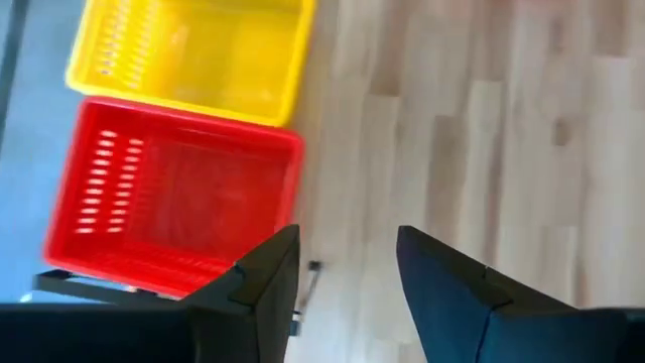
The side-to-side move that centers the gripper on the yellow basket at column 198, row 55 is 6.6 inches to the left.
In the tool frame, the up-or-down offset from the tool line to the yellow basket is 2.7 inches up.
The remaining forward travel before the fingers are even with the yellow basket is 13.0 inches.
